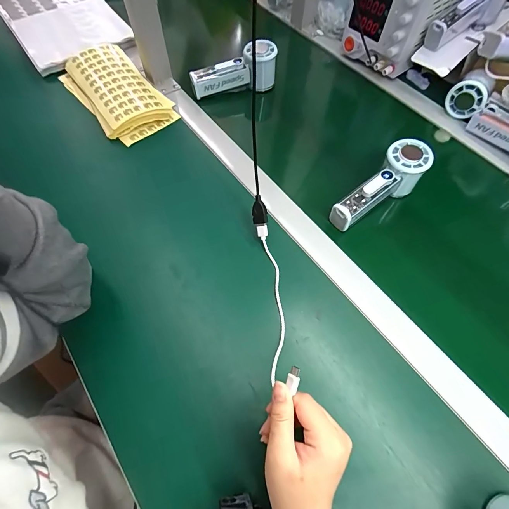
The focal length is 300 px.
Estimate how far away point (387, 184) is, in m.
0.389
